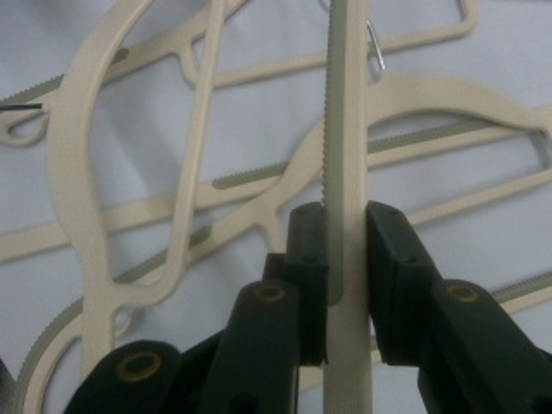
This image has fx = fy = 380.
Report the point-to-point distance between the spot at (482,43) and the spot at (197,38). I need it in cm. 14.8
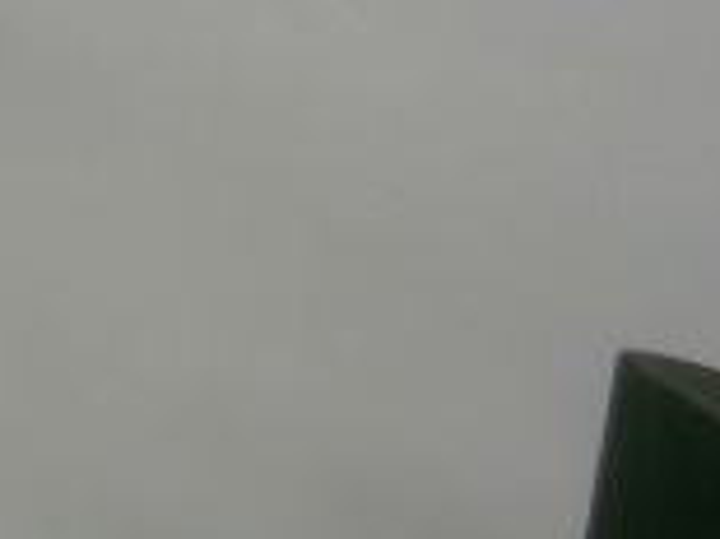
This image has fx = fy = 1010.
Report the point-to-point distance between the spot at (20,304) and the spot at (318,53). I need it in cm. 15.5
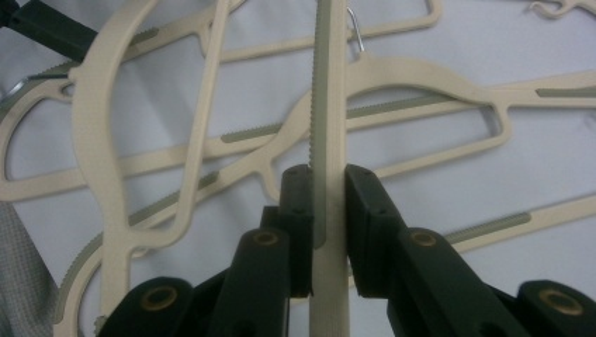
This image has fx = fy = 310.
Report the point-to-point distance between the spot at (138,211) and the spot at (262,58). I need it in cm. 11.6
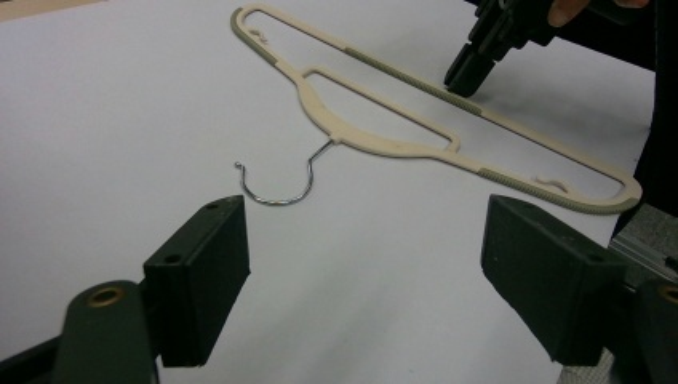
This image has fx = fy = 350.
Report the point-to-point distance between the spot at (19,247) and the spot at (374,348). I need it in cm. 18.8
